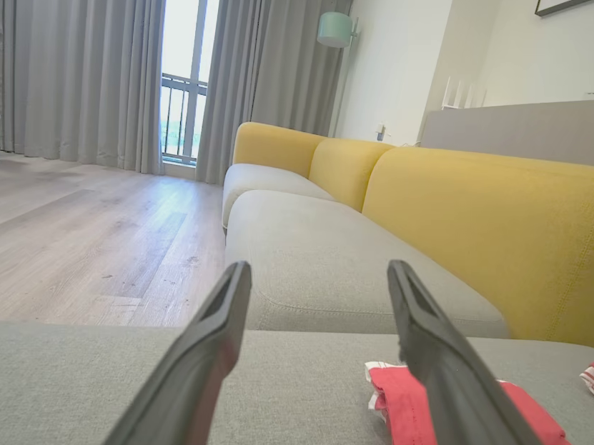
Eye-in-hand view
i need the depth for the mint lamp shade at (x=337, y=28)
(in m)
3.0 m.

i need the depth for the long grey-and-yellow fabric sofa at (x=317, y=256)
(in m)
0.8 m.

i need the depth for point (x=246, y=68)
(in m)
3.4 m.

